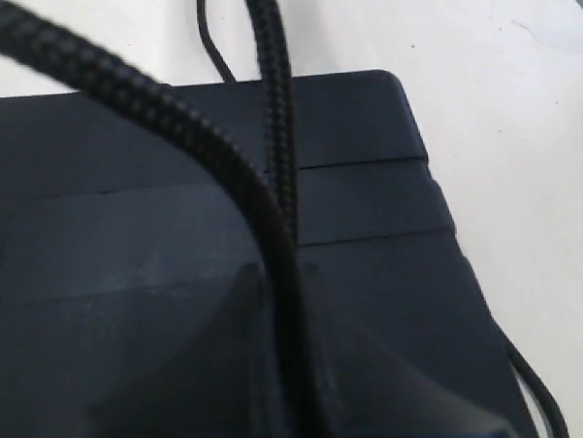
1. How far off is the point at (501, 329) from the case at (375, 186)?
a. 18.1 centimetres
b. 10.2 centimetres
b
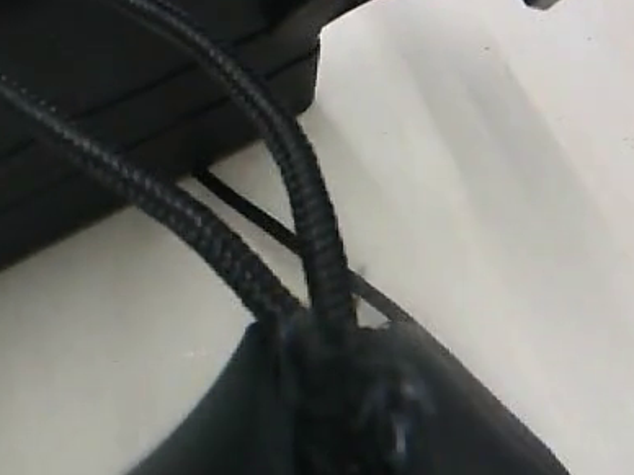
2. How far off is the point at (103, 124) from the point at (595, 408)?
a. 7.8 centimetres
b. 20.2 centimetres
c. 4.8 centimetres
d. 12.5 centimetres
b
